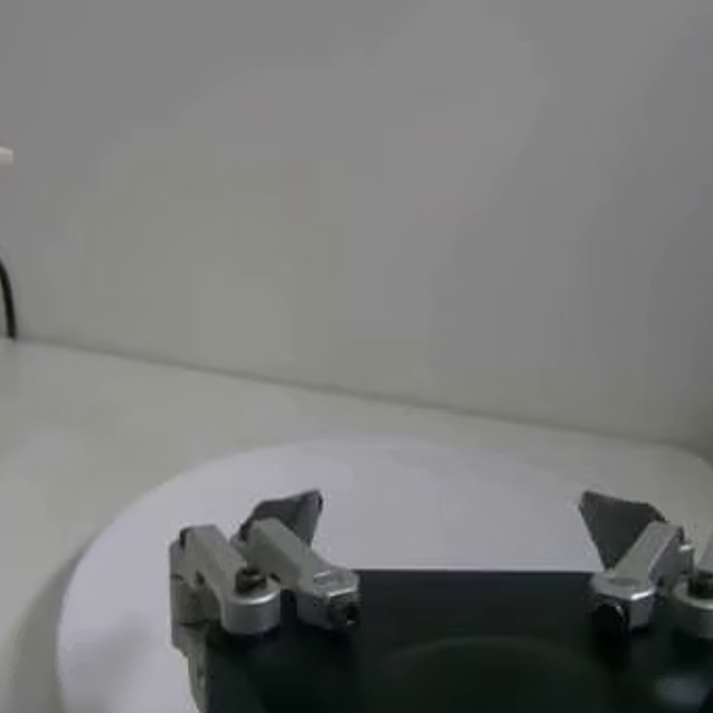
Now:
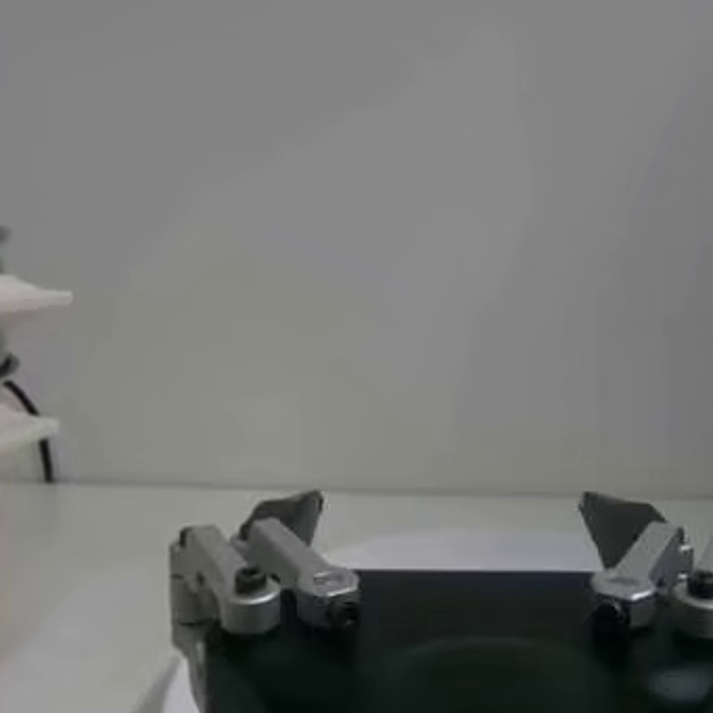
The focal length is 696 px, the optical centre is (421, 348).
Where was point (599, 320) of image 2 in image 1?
[581, 252]
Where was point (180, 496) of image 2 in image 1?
[143, 371]
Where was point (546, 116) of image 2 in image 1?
[561, 26]
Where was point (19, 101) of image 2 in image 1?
out of view
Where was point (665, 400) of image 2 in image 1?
[634, 341]
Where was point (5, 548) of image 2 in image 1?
out of view
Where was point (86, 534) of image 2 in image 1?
[38, 394]
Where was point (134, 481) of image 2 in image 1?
[96, 348]
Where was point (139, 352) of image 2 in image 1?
[110, 218]
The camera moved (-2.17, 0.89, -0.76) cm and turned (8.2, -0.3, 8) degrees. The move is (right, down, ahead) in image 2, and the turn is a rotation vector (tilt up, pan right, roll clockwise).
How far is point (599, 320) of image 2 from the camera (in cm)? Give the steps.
In image 1: (581, 252)
Lens distortion: small
With the camera's turn undone = (581, 252) rotated by (-8.2, 0.3, -8) degrees = (575, 331)
Shift in x = 575 - 599 = -24 px
Pixels from centre = 575 - 421 = 154 px
Depth = (focal length * move right - pixels from centre * move ahead) / shift = (696 * (-2.17) - 154 * (-0.76)) / (-24) = (-1510.32 - (-117.04)) / (-24) = -1393.28 / (-24) = 58.1 cm
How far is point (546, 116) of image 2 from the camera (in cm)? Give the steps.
In image 1: (561, 26)
Lens distortion: small
With the camera's turn undone = (561, 26) rotated by (-8.2, 0.3, -8) degrees = (520, 124)
Shift in x = 520 - 546 = -26 px
Pixels from centre = 520 - 421 = 99 px
Depth = (focal length * move right - pixels from centre * move ahead) / shift = (696 * (-2.17) - 99 * (-0.76)) / (-26) = (-1510.32 - (-75.24)) / (-26) = -1435.08 / (-26) = 55.2 cm
